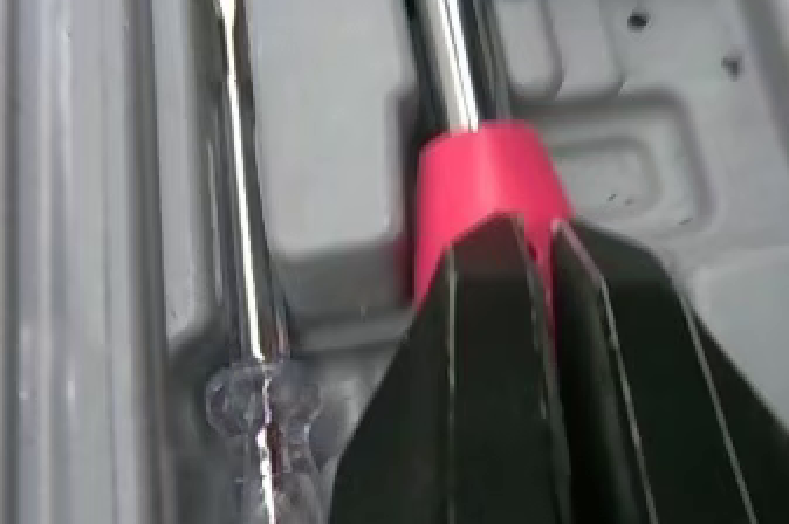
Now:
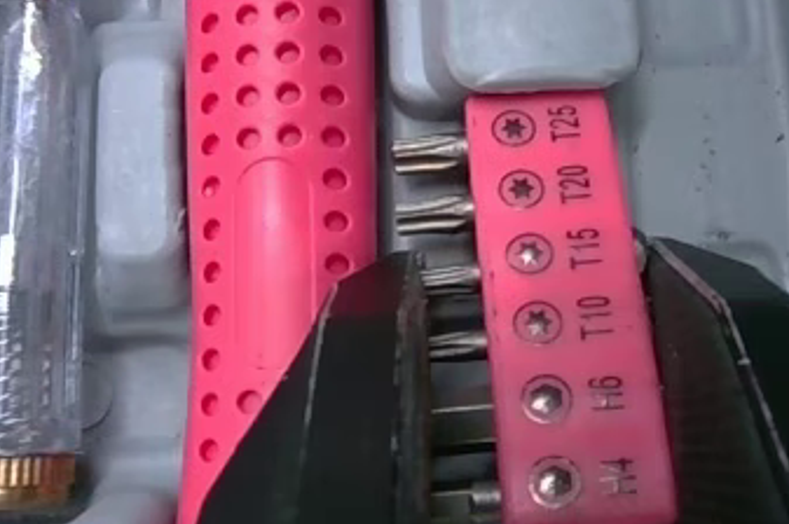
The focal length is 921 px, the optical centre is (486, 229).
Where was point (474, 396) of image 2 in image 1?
out of view
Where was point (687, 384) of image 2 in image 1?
on the gripper
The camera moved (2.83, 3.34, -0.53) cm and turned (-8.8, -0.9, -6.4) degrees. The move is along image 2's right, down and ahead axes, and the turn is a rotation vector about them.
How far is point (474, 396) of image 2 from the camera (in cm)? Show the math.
Same point in image 1: out of view, so can't triangulate
Depth ≈ 9.4 cm
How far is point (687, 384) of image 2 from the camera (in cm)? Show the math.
Same point in image 1: it moves with the camera, so can't triangulate
Depth ≈ 8.2 cm
